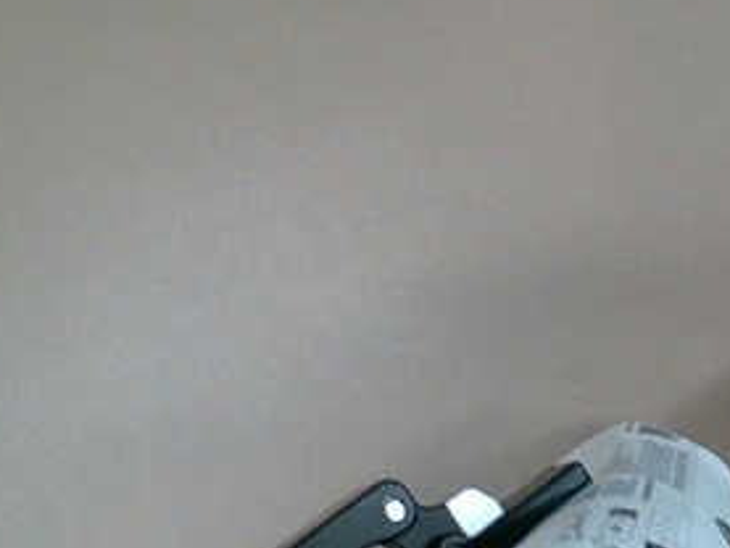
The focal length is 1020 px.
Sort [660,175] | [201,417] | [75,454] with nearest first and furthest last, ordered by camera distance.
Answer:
[660,175]
[201,417]
[75,454]

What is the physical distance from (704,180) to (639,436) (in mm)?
106

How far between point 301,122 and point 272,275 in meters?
0.07

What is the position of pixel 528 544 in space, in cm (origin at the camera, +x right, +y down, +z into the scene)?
(4.0, 6.7, 24.5)

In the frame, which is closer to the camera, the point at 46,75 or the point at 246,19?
the point at 246,19

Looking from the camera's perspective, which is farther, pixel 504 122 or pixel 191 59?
pixel 191 59

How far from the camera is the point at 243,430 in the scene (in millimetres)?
506

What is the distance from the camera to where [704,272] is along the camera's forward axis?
1.303ft

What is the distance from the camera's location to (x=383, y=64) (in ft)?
1.46

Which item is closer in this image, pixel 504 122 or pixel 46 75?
pixel 504 122

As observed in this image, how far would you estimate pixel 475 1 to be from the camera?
0.42 meters

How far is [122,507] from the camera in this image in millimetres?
544

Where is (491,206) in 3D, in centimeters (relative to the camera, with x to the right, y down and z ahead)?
(5.4, -2.8, 43.4)

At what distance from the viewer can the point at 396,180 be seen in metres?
0.45

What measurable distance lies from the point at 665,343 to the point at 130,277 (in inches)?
10.14

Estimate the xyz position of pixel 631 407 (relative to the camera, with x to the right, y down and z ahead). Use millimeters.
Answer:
(112, 56, 419)

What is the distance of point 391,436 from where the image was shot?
0.47 metres

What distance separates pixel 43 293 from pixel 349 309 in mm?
165

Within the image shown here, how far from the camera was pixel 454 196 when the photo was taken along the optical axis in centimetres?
44.0

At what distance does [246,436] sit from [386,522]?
0.20m

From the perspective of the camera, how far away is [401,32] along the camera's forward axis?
439 millimetres

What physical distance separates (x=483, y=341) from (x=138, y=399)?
185mm

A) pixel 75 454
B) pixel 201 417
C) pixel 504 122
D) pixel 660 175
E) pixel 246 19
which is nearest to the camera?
pixel 660 175
